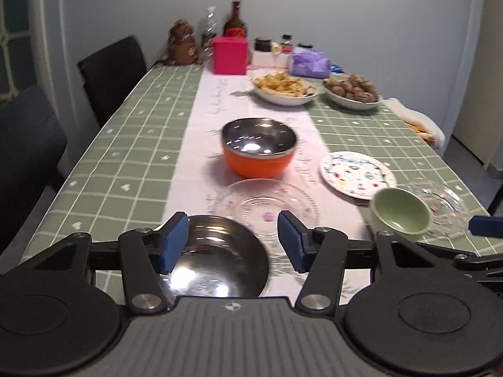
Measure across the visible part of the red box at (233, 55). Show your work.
Real size: about 11.8 cm
Opposite edges: (213, 55), (248, 55)
Size in the image = 248 - 213 = 35 px
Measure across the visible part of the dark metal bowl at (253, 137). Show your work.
Real size: about 12.5 cm
Opposite edges: (221, 138), (297, 138)
Size in the image = 297 - 221 = 76 px
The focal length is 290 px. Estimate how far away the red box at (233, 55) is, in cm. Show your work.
Depth = focal length * real size / size in the image = 290 * 11.8 / 35 = 97.8 cm
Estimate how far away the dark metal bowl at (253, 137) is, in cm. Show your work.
Depth = focal length * real size / size in the image = 290 * 12.5 / 76 = 47.7 cm
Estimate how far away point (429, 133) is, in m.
1.008
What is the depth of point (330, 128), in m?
0.661
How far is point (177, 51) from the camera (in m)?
1.022
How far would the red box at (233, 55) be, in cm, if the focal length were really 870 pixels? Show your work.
Depth = focal length * real size / size in the image = 870 * 11.8 / 35 = 293.3 cm
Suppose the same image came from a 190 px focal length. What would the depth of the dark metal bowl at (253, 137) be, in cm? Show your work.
Depth = focal length * real size / size in the image = 190 * 12.5 / 76 = 31.2 cm
